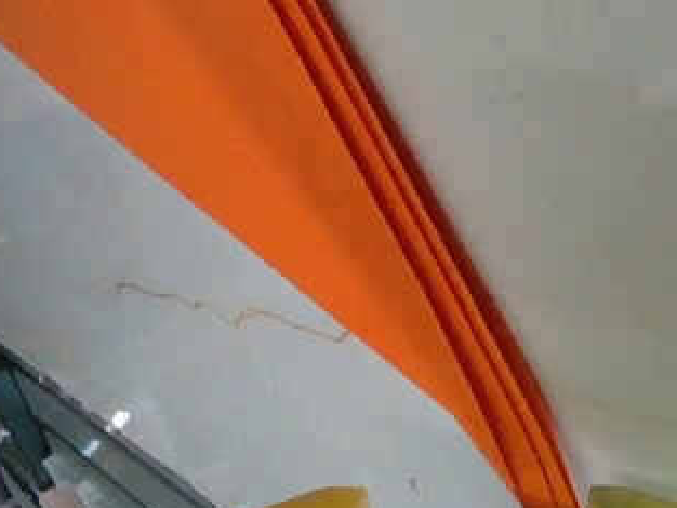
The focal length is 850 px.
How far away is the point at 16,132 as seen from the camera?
7.46 inches

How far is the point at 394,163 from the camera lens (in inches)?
3.59

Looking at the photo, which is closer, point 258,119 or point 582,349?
point 582,349

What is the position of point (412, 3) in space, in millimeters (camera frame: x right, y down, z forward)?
(7, -24, 80)

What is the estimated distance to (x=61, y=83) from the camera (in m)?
0.156

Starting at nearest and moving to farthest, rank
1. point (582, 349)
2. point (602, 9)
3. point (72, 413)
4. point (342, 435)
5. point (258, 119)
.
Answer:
point (602, 9) < point (582, 349) < point (258, 119) < point (342, 435) < point (72, 413)

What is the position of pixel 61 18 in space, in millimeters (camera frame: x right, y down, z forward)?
(-43, -38, 142)

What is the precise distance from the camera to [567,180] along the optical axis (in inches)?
2.99

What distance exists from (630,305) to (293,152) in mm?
47

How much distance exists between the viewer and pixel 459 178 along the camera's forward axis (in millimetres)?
87

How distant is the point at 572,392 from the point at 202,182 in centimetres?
6.7

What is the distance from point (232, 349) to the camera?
0.159 metres

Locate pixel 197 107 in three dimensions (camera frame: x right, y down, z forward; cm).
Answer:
(-1.9, -2.0, 12.0)

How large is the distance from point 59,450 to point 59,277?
0.493ft

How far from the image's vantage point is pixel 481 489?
0.116m

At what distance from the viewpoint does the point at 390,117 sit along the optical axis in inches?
3.58

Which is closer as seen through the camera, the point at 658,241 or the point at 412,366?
the point at 658,241

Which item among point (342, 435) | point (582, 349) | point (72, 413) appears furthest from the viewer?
point (72, 413)

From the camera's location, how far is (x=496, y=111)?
78 mm

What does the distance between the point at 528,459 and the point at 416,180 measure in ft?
0.116

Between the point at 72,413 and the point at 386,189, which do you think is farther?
the point at 72,413

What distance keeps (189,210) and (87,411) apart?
15.3cm

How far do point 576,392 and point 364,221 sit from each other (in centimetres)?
3.1
